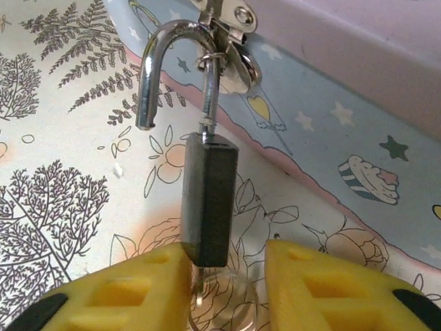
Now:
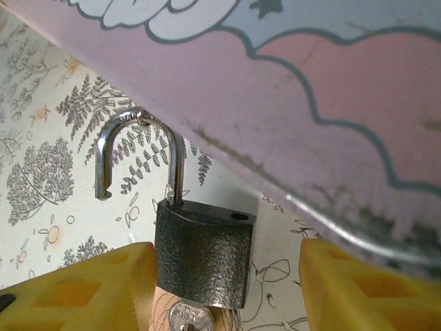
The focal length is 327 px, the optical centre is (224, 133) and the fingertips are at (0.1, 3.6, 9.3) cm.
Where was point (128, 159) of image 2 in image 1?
[121, 93]
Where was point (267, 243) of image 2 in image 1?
[277, 191]
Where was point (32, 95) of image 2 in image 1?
out of view
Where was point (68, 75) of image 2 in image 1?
out of view
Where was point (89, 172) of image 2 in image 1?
[64, 96]
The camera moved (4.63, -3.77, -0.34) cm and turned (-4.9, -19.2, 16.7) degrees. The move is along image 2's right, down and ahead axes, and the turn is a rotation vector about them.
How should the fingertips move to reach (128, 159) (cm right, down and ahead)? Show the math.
In image 1: (121, 93)
Lens distortion: small
Corrected for the turn = (121, 93) rotated by (4.9, 19.2, -16.7) degrees = (221, 82)
Parallax in x = 221 - 128 = 93 px
Pixels from centre = 221 - 224 = -3 px
Depth = (focal length * move right - pixels from centre * move ahead) / parallax = (327 * 4.63 - (-3) * (-0.34)) / 93 = (1514.01 - 1.02) / 93 = 1512.99 / 93 = 16.3 cm
Right of the camera = (x - centre x) * depth / focal length = (128 - 224) * 16.3 / 327 = -4.8 cm
Down from the camera = (y - centre y) * depth / focal length = (159 - 133) * 16.3 / 327 = 1.3 cm
From the fingertips = (right, down, depth) - fingertips = (-4.8, 1.3, 16.3) - (0.1, 3.6, 9.3) = (-4.9, -2.3, 7.0) cm
Is that point where the fingertips would close? no
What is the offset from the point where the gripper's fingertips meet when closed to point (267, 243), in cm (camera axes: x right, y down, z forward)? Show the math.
In image 1: (277, 191)
Lens distortion: small
Corrected for the turn = (277, 191) rotated by (4.9, 19.2, -16.7) degrees = (411, 131)
Parallax in x = 411 - 267 = 144 px
Pixels from centre = 411 - 224 = 187 px
Depth = (focal length * move right - pixels from centre * move ahead) / parallax = (327 * 4.63 - 187 * (-0.34)) / 144 = (1514.01 - (-63.58)) / 144 = 1577.59 / 144 = 11.0 cm
Right of the camera = (x - centre x) * depth / focal length = (267 - 224) * 11.0 / 327 = 1.4 cm
Down from the camera = (y - centre y) * depth / focal length = (243 - 133) * 11.0 / 327 = 3.7 cm
From the fingertips = (right, down, depth) - fingertips = (1.4, 3.7, 11.0) - (0.1, 3.6, 9.3) = (1.3, 0.1, 1.7) cm
Is that point where the fingertips would close? maybe
